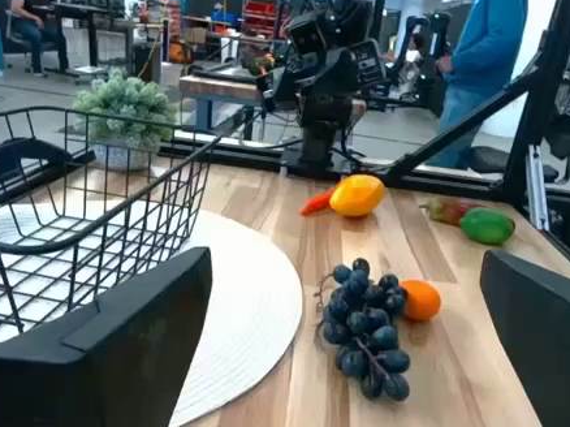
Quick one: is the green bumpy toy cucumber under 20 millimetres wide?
no
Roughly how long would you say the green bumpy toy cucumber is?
about 70 millimetres
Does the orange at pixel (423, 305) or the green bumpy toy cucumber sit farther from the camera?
the green bumpy toy cucumber
